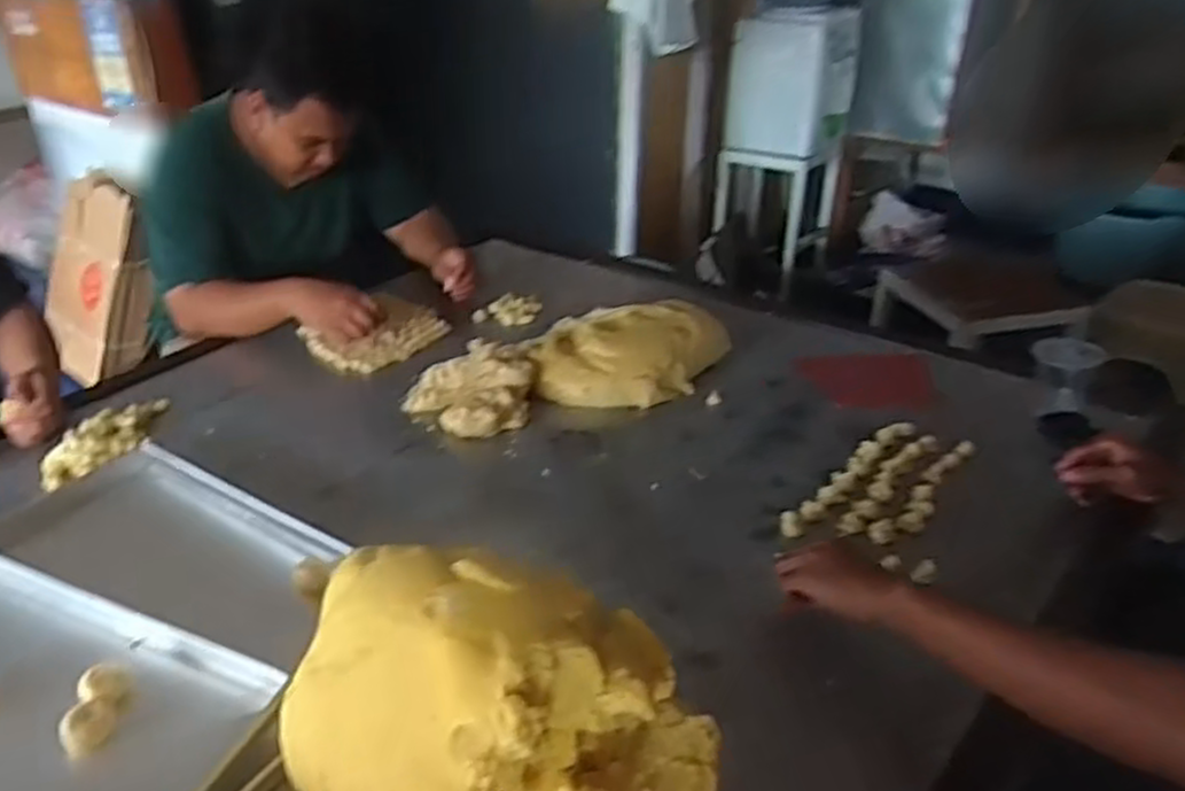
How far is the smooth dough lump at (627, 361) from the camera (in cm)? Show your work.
Edge pixels: (534, 369), (731, 344)
Real span ~ 27.8 cm
Apparent span = sqrt((731 - 534)**2 + (369 - 344)**2) = 199 px
Focal length ~ 870 px
Depth = focal length * real span / apparent span = 870 * 27.8 / 199 = 121.5 cm
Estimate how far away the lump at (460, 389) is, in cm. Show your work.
Edge pixels: (401, 406), (530, 405)
Real span ~ 17.6 cm
Apparent span = sqrt((530 - 401)**2 + (406 - 405)**2) = 129 px
Depth = focal length * real span / apparent span = 870 * 17.6 / 129 = 118.7 cm
